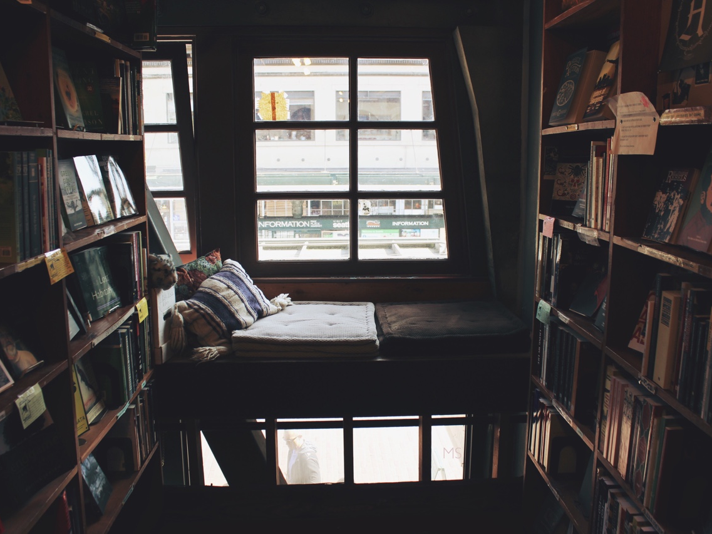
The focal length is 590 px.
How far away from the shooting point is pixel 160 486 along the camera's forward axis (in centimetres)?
284

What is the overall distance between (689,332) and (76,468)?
5.81 feet

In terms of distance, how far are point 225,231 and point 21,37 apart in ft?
6.31

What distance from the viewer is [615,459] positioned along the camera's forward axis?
1.81 metres

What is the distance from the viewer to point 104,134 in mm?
2114

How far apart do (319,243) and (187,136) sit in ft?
3.25

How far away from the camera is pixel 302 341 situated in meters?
2.81

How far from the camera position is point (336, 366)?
111 inches

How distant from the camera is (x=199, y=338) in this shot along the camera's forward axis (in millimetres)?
2884

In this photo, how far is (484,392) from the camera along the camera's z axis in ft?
9.43

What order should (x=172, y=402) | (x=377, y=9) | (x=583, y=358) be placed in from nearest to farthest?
(x=583, y=358) < (x=172, y=402) < (x=377, y=9)

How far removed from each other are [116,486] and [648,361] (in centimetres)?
195

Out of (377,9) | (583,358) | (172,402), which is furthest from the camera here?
(377,9)

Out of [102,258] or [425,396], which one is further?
[425,396]

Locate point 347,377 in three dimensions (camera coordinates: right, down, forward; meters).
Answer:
(-0.04, 0.53, 2.84)

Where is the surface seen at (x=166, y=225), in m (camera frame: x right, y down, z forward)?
(-1.14, -0.25, 3.53)

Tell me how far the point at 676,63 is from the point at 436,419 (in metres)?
2.01

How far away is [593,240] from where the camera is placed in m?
2.01

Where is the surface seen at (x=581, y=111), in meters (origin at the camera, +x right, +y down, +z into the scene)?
(0.83, -0.57, 2.18)

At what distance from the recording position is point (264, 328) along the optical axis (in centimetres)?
293

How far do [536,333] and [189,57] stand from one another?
8.11ft

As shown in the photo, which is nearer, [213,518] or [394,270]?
[213,518]

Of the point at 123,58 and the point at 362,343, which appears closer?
the point at 123,58
